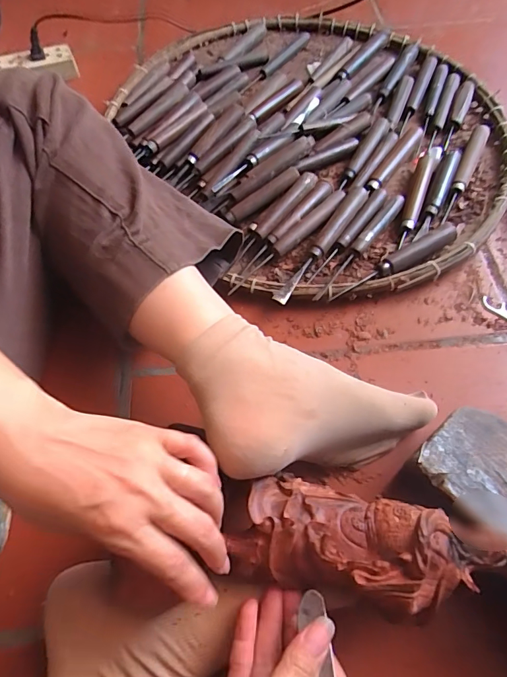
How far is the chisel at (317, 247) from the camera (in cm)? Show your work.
Opposite edges: (363, 187), (275, 301)
Real span ≈ 16.1 cm
Span in the image = sqrt((363 - 275)^2 + (301 - 187)^2) = 144 px
Focal length ≈ 440 px
Depth = focal length * real span / span in the image = 440 * 16.1 / 144 = 49.2 cm
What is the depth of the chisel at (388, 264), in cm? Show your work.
Opposite edges: (330, 300), (457, 229)
Real span ≈ 15.7 cm
Span in the image = sqrt((457 - 330)^2 + (300 - 229)^2) = 145 px
Depth = focal length * real span / span in the image = 440 * 15.7 / 145 = 47.6 cm
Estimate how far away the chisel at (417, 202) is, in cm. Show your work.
Opposite edges: (435, 146), (398, 248)
Real span ≈ 13.3 cm
Span in the image = sqrt((435 - 398)^2 + (248 - 146)^2) = 109 px
Depth = focal length * real span / span in the image = 440 * 13.3 / 109 = 53.7 cm
